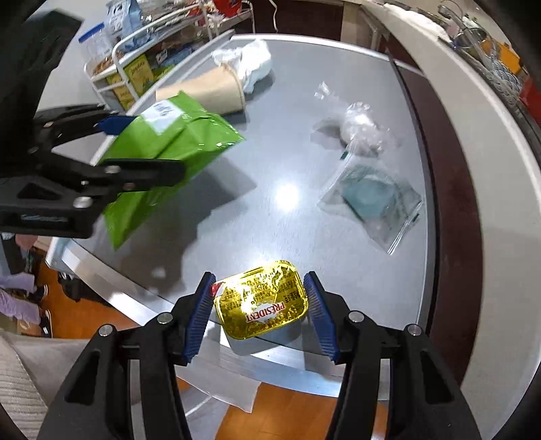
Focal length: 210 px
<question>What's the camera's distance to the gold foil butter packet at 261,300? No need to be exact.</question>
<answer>around 0.11 meters</answer>
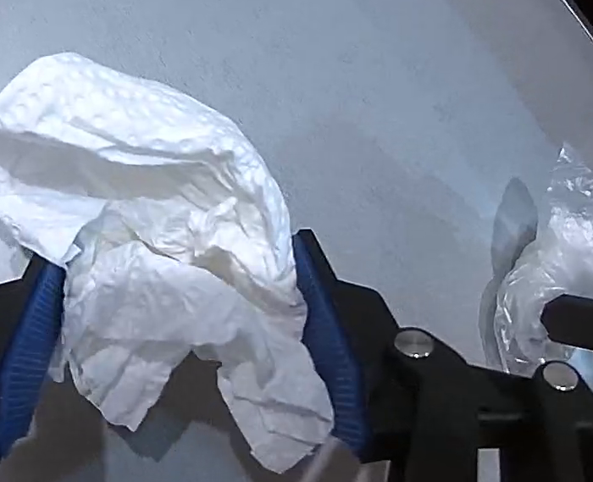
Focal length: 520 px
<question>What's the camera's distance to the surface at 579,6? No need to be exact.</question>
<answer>around 0.26 meters</answer>
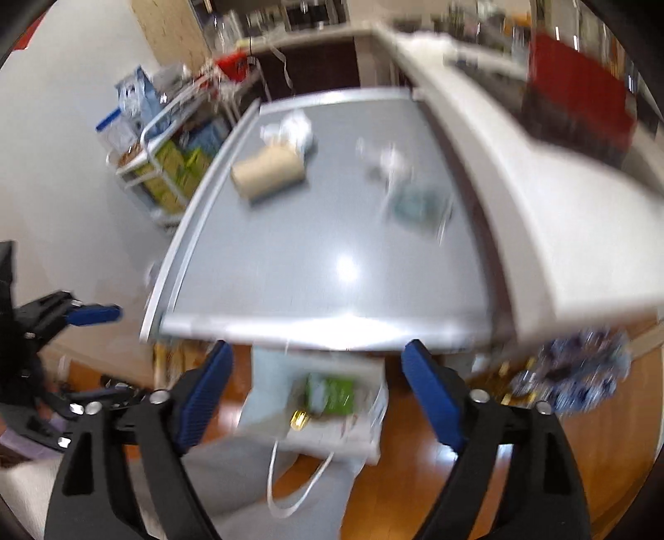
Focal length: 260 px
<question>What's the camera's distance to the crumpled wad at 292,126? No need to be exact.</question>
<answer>around 0.36 meters</answer>
